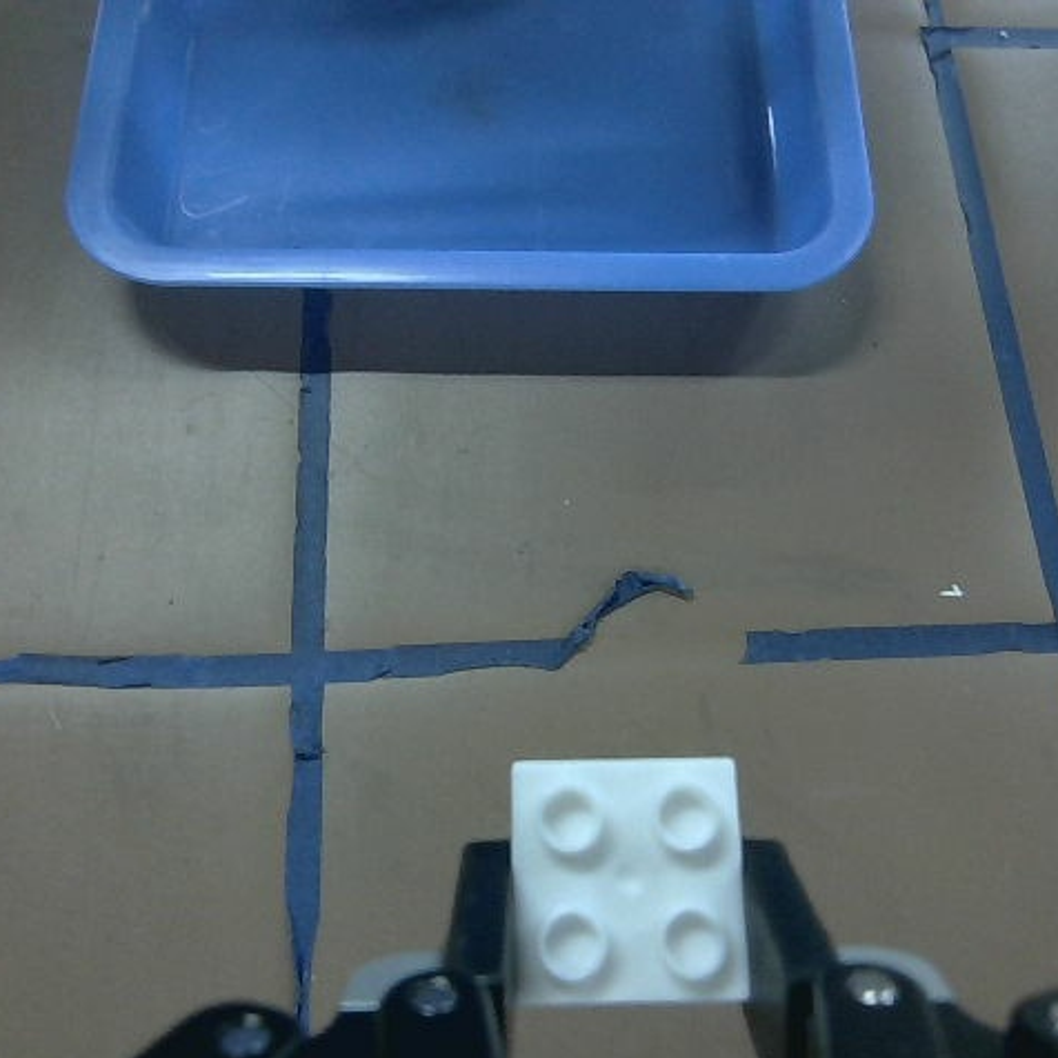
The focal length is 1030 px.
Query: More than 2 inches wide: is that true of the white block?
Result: no
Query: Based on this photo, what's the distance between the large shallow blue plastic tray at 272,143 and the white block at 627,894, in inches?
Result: 12.9
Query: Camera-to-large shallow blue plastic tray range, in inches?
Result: 14.9
